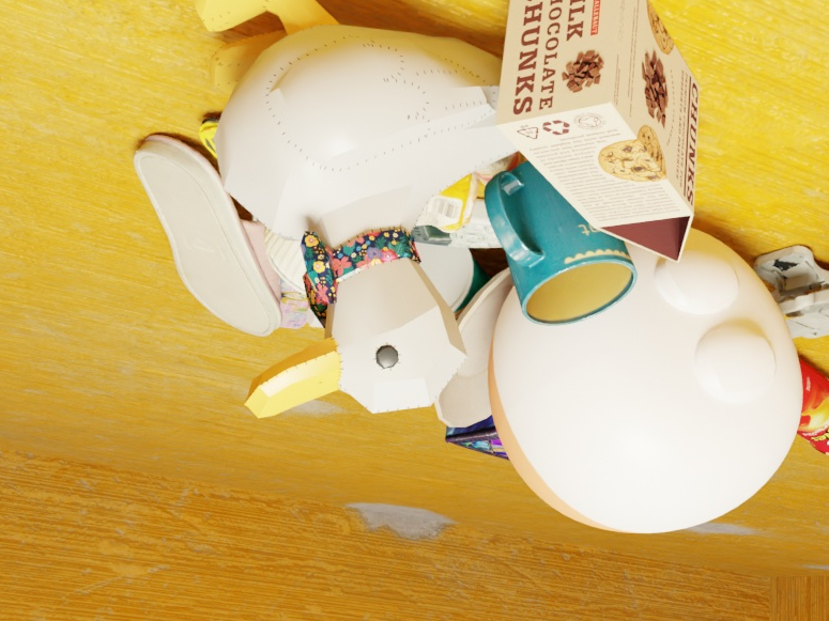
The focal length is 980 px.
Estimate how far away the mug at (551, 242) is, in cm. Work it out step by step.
Opposite edges: (525, 161), (586, 317)
True size: about 11.9 cm
Size in the image = sqrt((586 - 525)^2 + (317 - 161)^2) = 168 px
Distance = focal length * true size / size in the image = 980 * 11.9 / 168 = 69.4 cm
